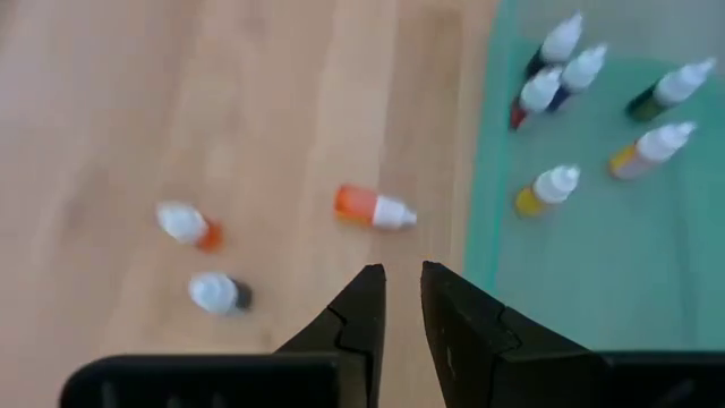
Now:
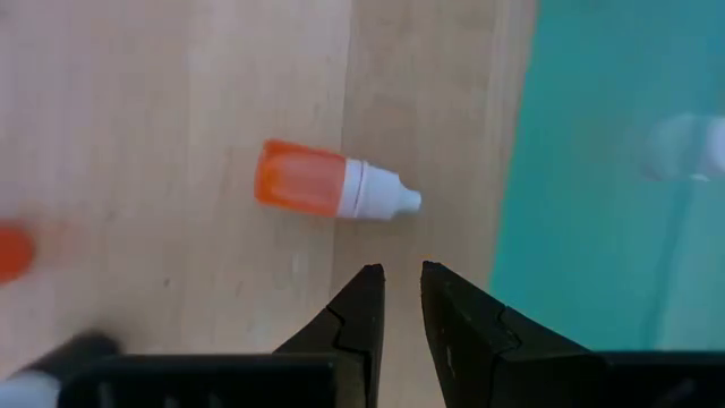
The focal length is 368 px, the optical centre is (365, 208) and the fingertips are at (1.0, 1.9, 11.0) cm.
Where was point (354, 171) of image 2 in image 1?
[381, 201]
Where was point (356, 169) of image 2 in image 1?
[382, 200]
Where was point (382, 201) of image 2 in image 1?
[395, 215]
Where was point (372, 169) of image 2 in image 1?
[390, 201]
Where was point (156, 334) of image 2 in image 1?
[278, 291]
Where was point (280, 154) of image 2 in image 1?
[346, 191]
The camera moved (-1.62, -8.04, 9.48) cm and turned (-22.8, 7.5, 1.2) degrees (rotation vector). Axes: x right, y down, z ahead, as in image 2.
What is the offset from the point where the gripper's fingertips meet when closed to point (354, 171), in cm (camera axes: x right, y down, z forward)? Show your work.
Same point in image 1: (381, 201)
Lens distortion: small
With the camera's turn undone = (381, 201) rotated by (22.8, -7.5, -1.2) degrees = (329, 45)
Shift in y = 45 - 171 = -126 px
Pixels from centre = 45 - 208 = -163 px
Depth = (focal length × move down - pixels from centre × move ahead) / shift = (368 × (-8.04) - (-163) × 9.48) / (-126) = (-2958.72 - (-1545.24)) / (-126) = -1413.48 / (-126) = 11.2 cm
Right of the camera = (x - centre x) × depth / focal length = (354 - 365) × 11.2 / 368 = -0.3 cm
Down from the camera = (y - centre y) × depth / focal length = (171 - 208) × 11.2 / 368 = -1.1 cm
Offset = (right, down, depth) - fingertips = (-0.3, -1.1, 11.2) - (1.0, 1.9, 11.0) = (-1.3, -3.0, 0.2) cm
Between the fingers? no
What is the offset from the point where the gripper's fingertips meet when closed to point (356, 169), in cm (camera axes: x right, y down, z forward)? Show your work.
Same point in image 1: (382, 200)
Lens distortion: small
With the camera's turn undone = (382, 200) rotated by (22.8, -7.5, -1.2) degrees = (331, 43)
Shift in y = 43 - 169 = -126 px
Pixels from centre = 43 - 208 = -165 px
Depth = (focal length × move down - pixels from centre × move ahead) / shift = (368 × (-8.04) - (-165) × 9.48) / (-126) = (-2958.72 - (-1564.2)) / (-126) = -1394.52 / (-126) = 11.1 cm
Right of the camera = (x - centre x) × depth / focal length = (356 - 365) × 11.1 / 368 = -0.3 cm
Down from the camera = (y - centre y) × depth / focal length = (169 - 208) × 11.1 / 368 = -1.2 cm
Offset = (right, down, depth) - fingertips = (-0.3, -1.2, 11.1) - (1.0, 1.9, 11.0) = (-1.3, -3.1, 0.1) cm
Between the fingers? no
